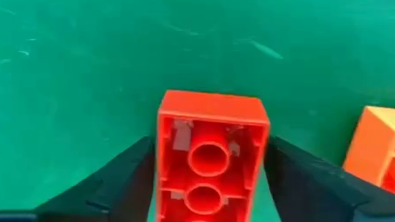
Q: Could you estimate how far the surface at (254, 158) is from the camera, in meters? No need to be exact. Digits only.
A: 0.09
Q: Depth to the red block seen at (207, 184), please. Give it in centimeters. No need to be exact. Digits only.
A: 10
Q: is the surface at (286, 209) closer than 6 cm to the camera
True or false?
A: false
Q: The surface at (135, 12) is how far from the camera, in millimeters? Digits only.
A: 96
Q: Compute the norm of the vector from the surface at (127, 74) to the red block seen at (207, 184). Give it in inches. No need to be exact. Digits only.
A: 2
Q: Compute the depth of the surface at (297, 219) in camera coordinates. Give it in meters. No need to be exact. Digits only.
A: 0.08
